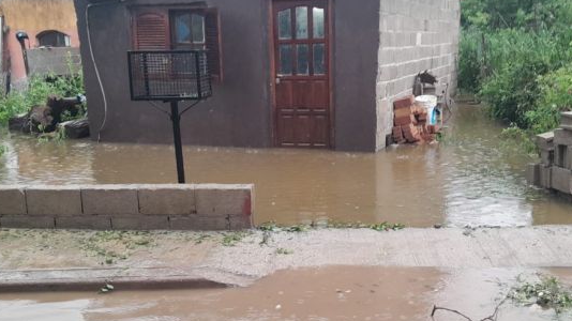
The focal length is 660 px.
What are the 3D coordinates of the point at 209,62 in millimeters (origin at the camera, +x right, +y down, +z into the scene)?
(-1218, -1563, 10574)

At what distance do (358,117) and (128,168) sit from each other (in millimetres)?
3510

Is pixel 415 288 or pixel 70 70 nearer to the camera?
pixel 415 288

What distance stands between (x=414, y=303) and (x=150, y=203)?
2.65 metres

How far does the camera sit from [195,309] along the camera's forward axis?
4526 mm

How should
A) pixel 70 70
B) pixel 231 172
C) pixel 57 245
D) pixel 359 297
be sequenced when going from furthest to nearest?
pixel 70 70
pixel 231 172
pixel 57 245
pixel 359 297

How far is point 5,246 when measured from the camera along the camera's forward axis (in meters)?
5.76

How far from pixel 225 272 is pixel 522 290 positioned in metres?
2.19

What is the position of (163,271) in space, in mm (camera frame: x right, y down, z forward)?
(-935, 848, 5045)

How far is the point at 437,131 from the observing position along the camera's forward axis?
38.2 feet

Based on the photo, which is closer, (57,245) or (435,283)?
(435,283)

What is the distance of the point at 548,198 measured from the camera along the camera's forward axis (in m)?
6.95

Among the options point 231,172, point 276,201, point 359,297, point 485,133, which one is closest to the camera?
point 359,297

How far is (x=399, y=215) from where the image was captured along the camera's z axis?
21.5ft

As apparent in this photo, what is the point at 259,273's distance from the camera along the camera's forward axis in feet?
16.6

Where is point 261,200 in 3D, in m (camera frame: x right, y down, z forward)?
(-0.27, 0.45, 7.35)

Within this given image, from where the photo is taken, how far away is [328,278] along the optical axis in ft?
16.1

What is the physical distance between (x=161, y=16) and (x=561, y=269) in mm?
8089

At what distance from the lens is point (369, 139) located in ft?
33.0

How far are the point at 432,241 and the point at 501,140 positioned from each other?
18.9 feet

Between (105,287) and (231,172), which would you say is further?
(231,172)

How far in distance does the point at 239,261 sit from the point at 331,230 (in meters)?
1.10

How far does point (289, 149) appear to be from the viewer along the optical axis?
10.6 meters
